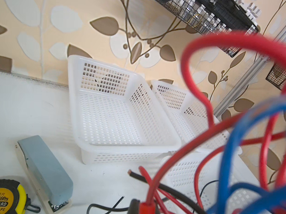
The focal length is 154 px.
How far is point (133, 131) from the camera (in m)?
0.503
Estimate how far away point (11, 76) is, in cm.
44.2
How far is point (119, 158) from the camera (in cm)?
36.0
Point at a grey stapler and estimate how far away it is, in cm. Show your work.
Location: (48, 171)
Edge pixels: (27, 137), (66, 210)
Span in pixels = √((66 - 27)² + (210 - 137)²) = 83 px
True span ≈ 14.4 cm
Distance from the camera = focal length × true span / span in pixels = 154 × 14.4 / 83 = 26.7 cm
